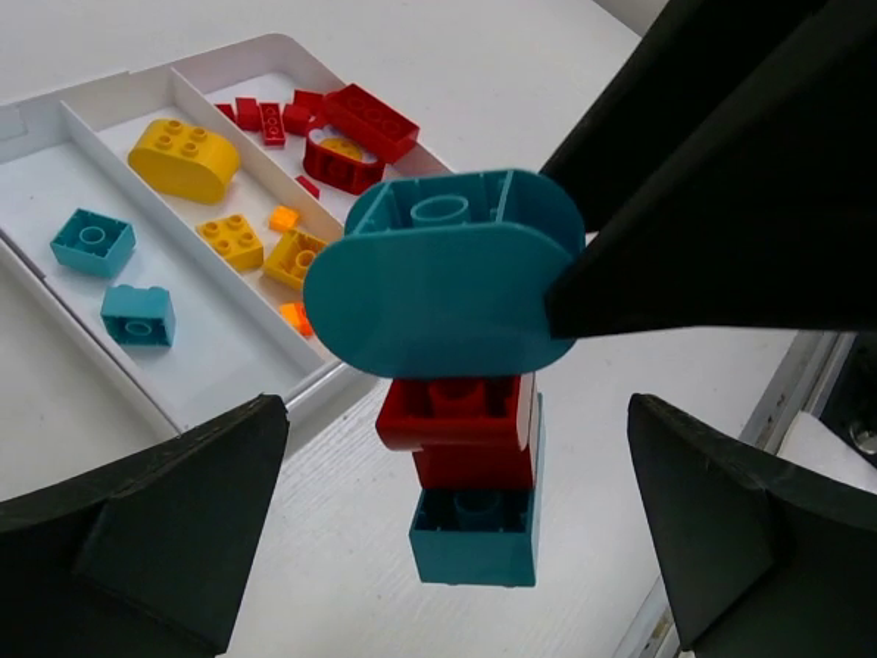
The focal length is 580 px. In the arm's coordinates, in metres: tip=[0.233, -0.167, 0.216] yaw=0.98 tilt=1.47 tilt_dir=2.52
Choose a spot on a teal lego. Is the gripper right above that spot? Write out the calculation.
Teal lego: at (436, 277)
Going straight down, the gripper lands at: (452, 406)
Gap right in the picture ≈ -0.014 m
Gap up in the picture ≈ 0.008 m
Picture right, in the arm's axes = (cos(yaw), sin(yaw)) = (cos(0.98), sin(0.98)) = (0.557, 0.830)
Picture up, in the arm's axes = (-sin(yaw), cos(yaw)) = (-0.830, 0.557)
Move = gap right × picture right + gap up × picture up = -0.014 × (0.557, 0.830) + 0.008 × (-0.830, 0.557) = (-0.014, -0.007) m
Target = tip + move = (0.233, -0.167) + (-0.014, -0.007) = (0.219, -0.174) m
Distance to move = √((-0.014)² + (-0.007)²) = 0.016 m
Lined up (within 0.02 m)? 0.016 < 0.02, so yes
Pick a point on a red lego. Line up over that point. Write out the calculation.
Red lego: at (361, 115)
Going straight down, the gripper lands at: (452, 406)
Gap right in the picture ≈ -0.037 m
Gap up in the picture ≈ 0.308 m
Picture right, in the arm's axes = (cos(yaw), sin(yaw)) = (cos(0.98), sin(0.98)) = (0.557, 0.830)
Picture up, in the arm's axes = (-sin(yaw), cos(yaw)) = (-0.830, 0.557)
Move = gap right × picture right + gap up × picture up = -0.037 × (0.557, 0.830) + 0.308 × (-0.830, 0.557) = (-0.276, 0.141) m
Target = tip + move = (0.233, -0.167) + (-0.276, 0.141) = (-0.043, -0.026) m
Distance to move = √((-0.276)² + 0.141²) = 0.310 m
Already lined up (within 0.02 m)? 0.310 ≥ 0.02, so no
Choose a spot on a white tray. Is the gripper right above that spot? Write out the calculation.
White tray: at (66, 140)
Going straight down, the gripper lands at: (452, 406)
Gap right in the picture ≈ -0.229 m
Gap up in the picture ≈ 0.266 m
Picture right, in the arm's axes = (cos(yaw), sin(yaw)) = (cos(0.98), sin(0.98)) = (0.557, 0.830)
Picture up, in the arm's axes = (-sin(yaw), cos(yaw)) = (-0.830, 0.557)
Move = gap right × picture right + gap up × picture up = -0.229 × (0.557, 0.830) + 0.266 × (-0.830, 0.557) = (-0.348, -0.042) m
Target = tip + move = (0.233, -0.167) + (-0.348, -0.042) = (-0.115, -0.209) m
Distance to move = √((-0.348)² + (-0.042)²) = 0.351 m
Lined up (within 0.02 m)? 0.351 ≥ 0.02, so no
